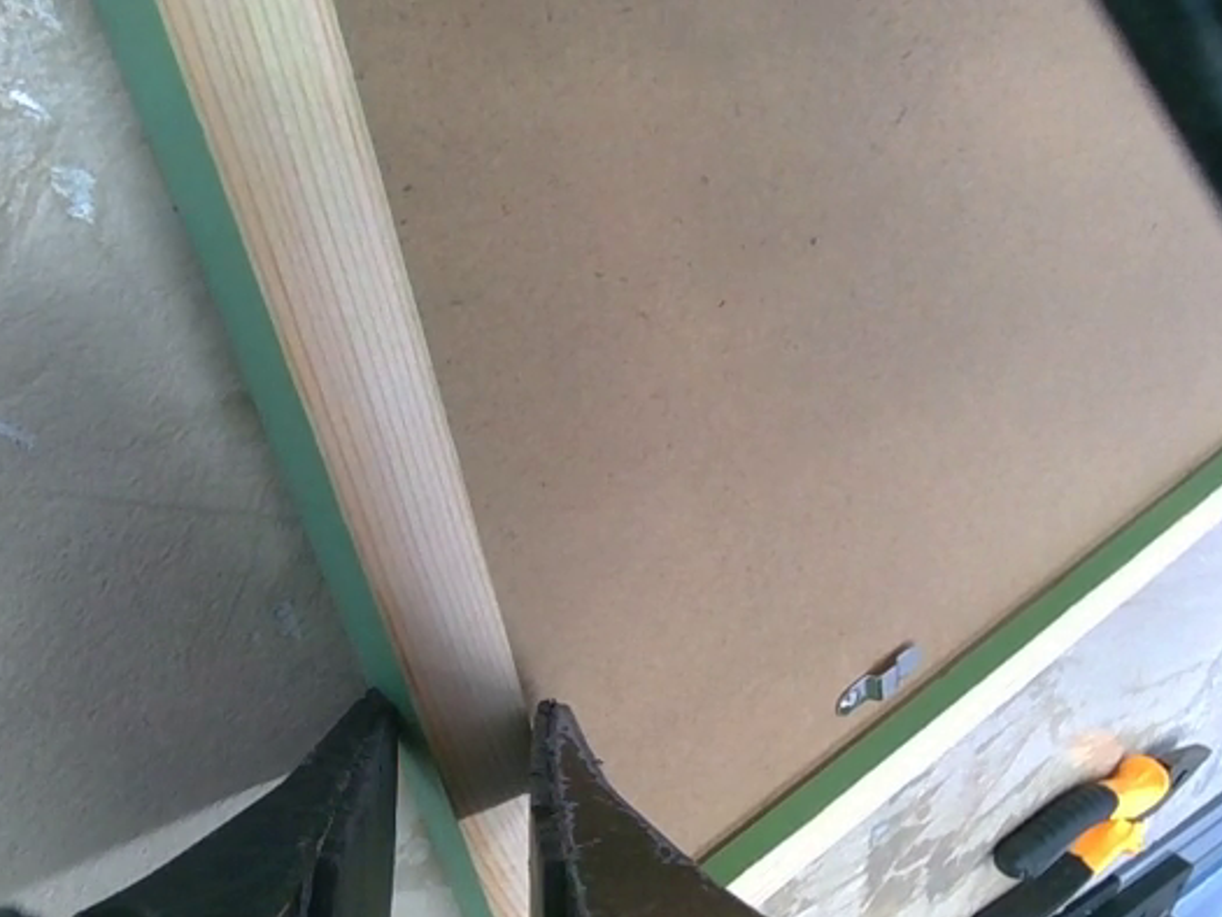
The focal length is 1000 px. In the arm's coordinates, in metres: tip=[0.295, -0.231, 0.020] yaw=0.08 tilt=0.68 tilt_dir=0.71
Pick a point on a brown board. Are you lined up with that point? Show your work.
Brown board: at (848, 322)
Where the gripper would land if it went straight down: (455, 713)
Offset right in the image: about 0.077 m
Offset up in the image: about 0.050 m
Image right, in the arm's axes = (cos(yaw), sin(yaw)) = (cos(0.08), sin(0.08)) = (0.997, 0.080)
Image up, in the arm's axes = (-sin(yaw), cos(yaw)) = (-0.080, 0.997)
Move = offset right * image right + offset up * image up = 0.077 * (0.997, 0.080) + 0.050 * (-0.080, 0.997) = (0.073, 0.056) m
Goal = tip + move = (0.295, -0.231) + (0.073, 0.056) = (0.368, -0.175) m
Distance to move = sqrt(0.073^2 + 0.056^2) = 0.092 m
Lined up (within 0.02 m)? 0.092 >= 0.02, so no
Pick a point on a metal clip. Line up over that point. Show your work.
Metal clip: at (876, 687)
Where the gripper would land if it went straight down: (455, 713)
Offset right in the image: about 0.119 m
Offset up in the image: about -0.042 m, ignoring height (the point only appears above the landing spot because of the viewpoint)
Image right, in the arm's axes = (cos(yaw), sin(yaw)) = (cos(0.08), sin(0.08)) = (0.997, 0.080)
Image up, in the arm's axes = (-sin(yaw), cos(yaw)) = (-0.080, 0.997)
Move = offset right * image right + offset up * image up = 0.119 * (0.997, 0.080) + (-0.042) * (-0.080, 0.997) = (0.122, -0.032) m
Goal = tip + move = (0.295, -0.231) + (0.122, -0.032) = (0.417, -0.263) m
Distance to move = sqrt(0.122^2 + (-0.032)^2) = 0.126 m
Lined up already (within 0.02 m)? 0.126 >= 0.02, so no
